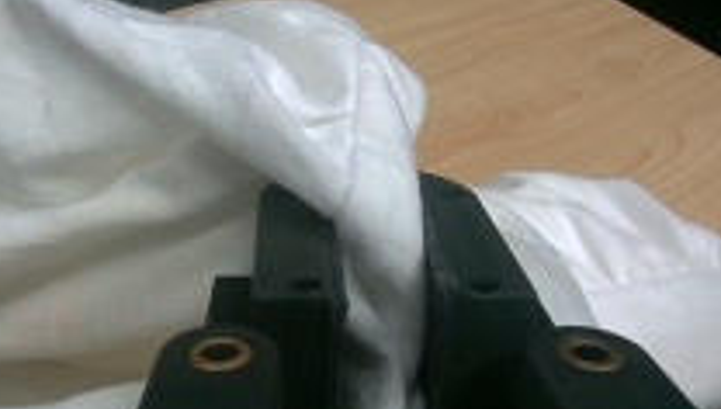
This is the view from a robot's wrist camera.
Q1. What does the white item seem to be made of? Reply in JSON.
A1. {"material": "fabric"}

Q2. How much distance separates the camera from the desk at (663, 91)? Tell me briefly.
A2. Estimated at 19.4 inches.

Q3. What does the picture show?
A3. A black gripper is pinching a fold of white fabric above a light wood-look surface.

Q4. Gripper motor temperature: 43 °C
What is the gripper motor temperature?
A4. The gripper motor temperature is 43 °C.

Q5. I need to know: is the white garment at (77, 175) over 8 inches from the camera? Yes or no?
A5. no

